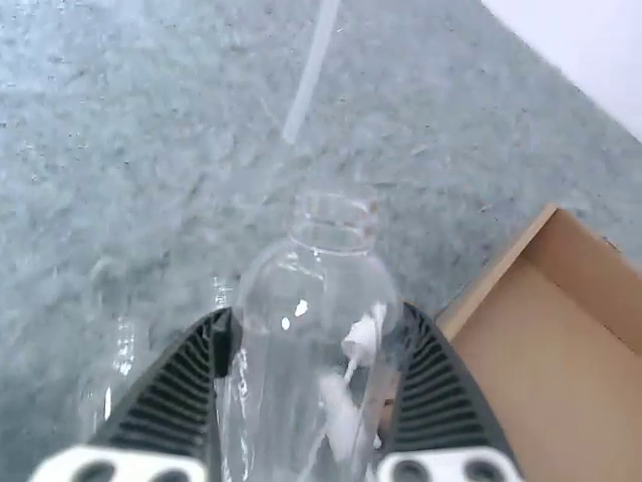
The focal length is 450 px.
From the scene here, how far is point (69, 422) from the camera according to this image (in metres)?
0.207

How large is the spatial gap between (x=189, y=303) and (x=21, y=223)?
0.329 ft

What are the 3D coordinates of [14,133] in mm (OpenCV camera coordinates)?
(-185, -64, 265)

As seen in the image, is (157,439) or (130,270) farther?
(130,270)

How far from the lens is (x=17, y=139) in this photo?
264 mm

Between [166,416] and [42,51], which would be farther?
[42,51]

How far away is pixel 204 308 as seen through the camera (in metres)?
0.239

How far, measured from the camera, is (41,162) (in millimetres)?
260

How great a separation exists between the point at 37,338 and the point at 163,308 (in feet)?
0.192

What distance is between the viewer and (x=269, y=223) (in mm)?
270

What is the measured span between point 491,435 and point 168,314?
190 millimetres

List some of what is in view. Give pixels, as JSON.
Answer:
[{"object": "clear bottle", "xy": [323, 290]}]

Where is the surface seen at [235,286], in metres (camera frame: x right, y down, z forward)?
(-0.052, 0.025, 0.248)

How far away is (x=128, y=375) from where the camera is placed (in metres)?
0.220

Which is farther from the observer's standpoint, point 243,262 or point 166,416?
point 243,262

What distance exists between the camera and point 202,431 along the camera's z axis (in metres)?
0.085

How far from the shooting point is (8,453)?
19.9 cm

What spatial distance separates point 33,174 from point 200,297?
120 millimetres
